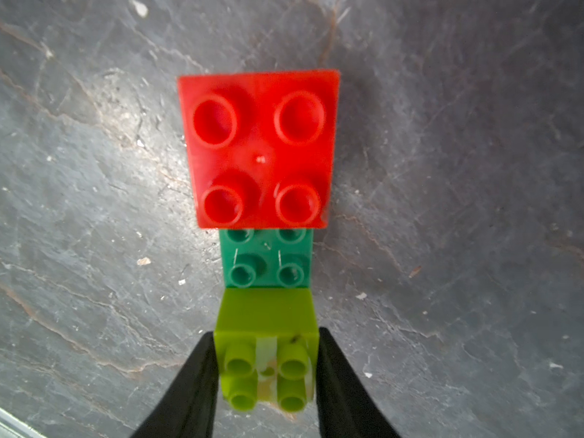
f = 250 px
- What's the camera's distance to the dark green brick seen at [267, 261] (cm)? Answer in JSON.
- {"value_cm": 8.6}
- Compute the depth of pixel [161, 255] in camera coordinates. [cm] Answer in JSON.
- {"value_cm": 10.4}
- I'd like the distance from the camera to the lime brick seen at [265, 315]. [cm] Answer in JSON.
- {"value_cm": 8.3}
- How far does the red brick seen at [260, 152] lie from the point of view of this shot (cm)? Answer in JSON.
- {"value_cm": 5.2}
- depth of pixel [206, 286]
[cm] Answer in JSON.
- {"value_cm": 11.2}
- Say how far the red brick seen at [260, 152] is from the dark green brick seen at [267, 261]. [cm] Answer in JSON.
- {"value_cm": 4.3}
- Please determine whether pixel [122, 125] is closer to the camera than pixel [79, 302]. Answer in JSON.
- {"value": true}
